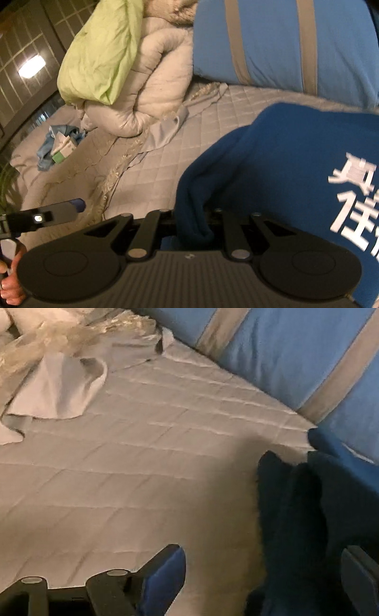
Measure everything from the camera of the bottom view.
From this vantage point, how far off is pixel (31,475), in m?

0.282

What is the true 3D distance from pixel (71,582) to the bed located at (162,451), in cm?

17.6

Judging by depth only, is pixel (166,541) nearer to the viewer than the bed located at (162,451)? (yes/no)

Yes.

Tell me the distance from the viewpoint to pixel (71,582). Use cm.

23.4

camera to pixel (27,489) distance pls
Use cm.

27.2

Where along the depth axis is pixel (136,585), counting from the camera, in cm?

10.2

